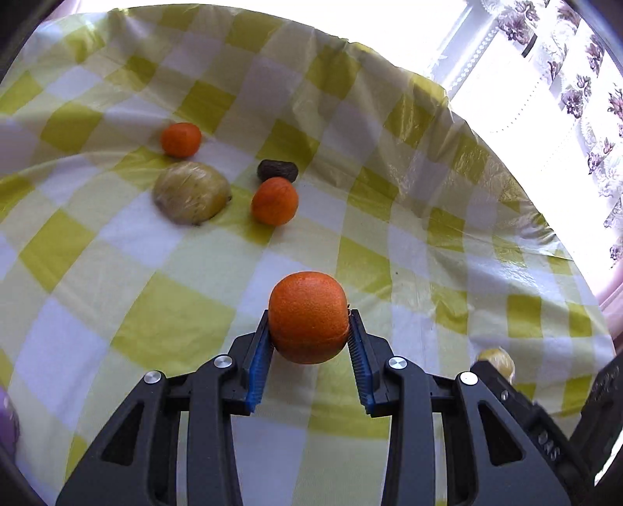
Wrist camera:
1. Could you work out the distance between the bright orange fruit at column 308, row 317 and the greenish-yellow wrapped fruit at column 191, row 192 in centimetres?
12.1 centimetres
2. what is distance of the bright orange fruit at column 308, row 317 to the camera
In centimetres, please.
9.5 centimetres
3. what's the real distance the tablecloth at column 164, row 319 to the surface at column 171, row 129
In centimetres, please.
17.5 centimetres
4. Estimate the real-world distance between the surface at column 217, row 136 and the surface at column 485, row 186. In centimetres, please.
35.8 centimetres
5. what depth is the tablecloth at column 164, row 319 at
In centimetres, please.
11.0 centimetres
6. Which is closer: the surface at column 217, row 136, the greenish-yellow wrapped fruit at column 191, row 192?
the greenish-yellow wrapped fruit at column 191, row 192
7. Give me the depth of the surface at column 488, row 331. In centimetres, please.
21.0 centimetres
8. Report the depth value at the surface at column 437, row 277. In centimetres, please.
24.8 centimetres
